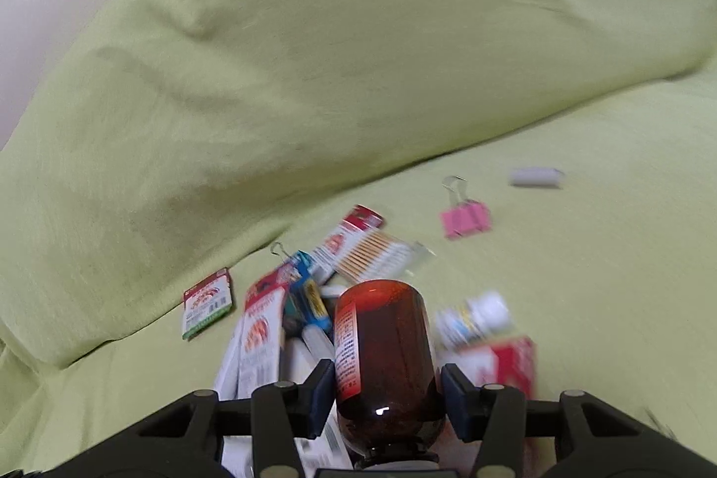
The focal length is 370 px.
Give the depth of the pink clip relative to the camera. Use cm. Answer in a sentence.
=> The pink clip has a depth from the camera of 31cm.
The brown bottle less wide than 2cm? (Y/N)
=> N
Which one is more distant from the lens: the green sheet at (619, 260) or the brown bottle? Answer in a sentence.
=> In this photo, of the green sheet and the brown bottle, the more distant one is the green sheet.
